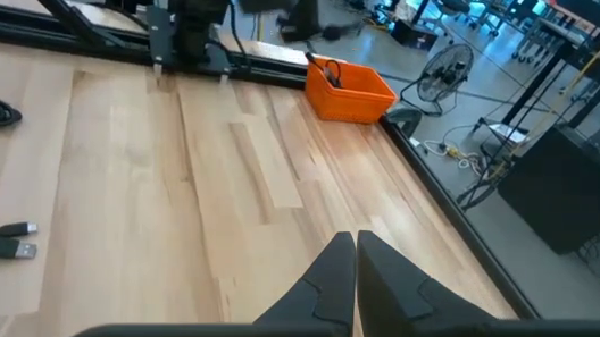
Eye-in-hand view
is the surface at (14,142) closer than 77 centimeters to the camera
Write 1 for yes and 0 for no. 1
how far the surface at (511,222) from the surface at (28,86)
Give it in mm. 2570
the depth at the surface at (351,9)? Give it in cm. 481.5
